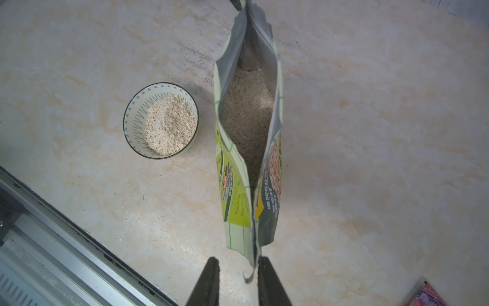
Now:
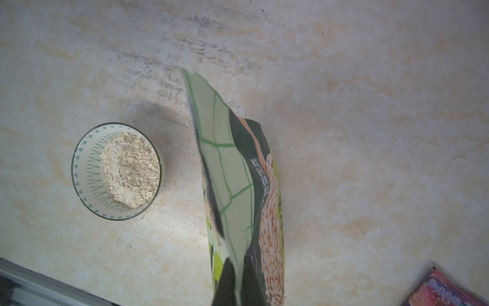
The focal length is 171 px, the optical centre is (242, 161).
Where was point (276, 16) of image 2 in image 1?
[307, 47]
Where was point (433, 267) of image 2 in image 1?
[425, 282]
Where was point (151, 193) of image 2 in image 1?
[182, 146]
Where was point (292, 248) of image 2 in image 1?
[292, 234]
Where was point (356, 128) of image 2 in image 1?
[360, 140]
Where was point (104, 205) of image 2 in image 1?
[140, 146]
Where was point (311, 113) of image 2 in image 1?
[324, 121]
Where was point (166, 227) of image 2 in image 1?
[181, 188]
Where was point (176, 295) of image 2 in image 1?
[171, 257]
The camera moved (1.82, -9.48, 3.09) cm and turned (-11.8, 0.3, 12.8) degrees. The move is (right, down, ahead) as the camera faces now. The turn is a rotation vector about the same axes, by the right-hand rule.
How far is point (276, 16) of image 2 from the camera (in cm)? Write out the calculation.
In image 1: (307, 47)
Lens distortion: small, but non-square pixels can throw off triangulation
Estimated depth ≈ 25.6 cm
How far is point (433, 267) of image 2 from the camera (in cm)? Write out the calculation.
In image 1: (425, 282)
Lens distortion: small, but non-square pixels can throw off triangulation
Estimated depth ≈ 25.0 cm
